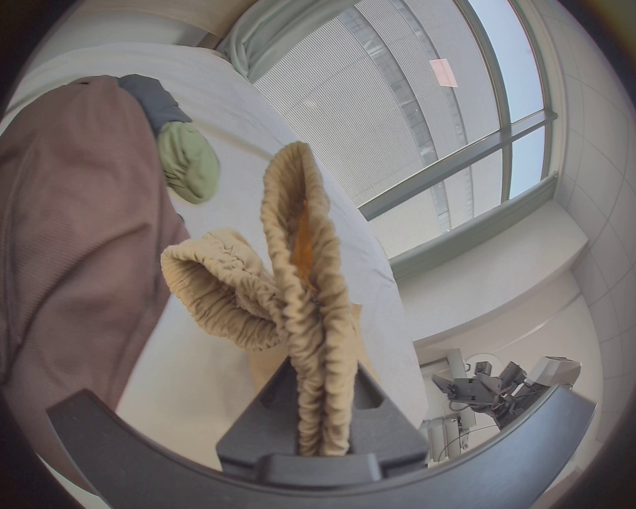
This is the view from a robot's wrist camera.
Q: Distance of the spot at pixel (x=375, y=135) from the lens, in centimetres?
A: About 103.8 centimetres.
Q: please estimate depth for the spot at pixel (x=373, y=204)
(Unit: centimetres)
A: I'd estimate 144.4 centimetres.
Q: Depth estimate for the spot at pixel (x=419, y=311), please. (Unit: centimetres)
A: Maybe 175.1 centimetres.
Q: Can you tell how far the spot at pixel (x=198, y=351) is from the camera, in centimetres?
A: 13.6 centimetres, roughly.
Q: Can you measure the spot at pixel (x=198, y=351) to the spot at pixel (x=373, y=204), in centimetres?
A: That's roughly 154.0 centimetres.
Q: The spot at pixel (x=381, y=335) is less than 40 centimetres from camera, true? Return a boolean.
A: false
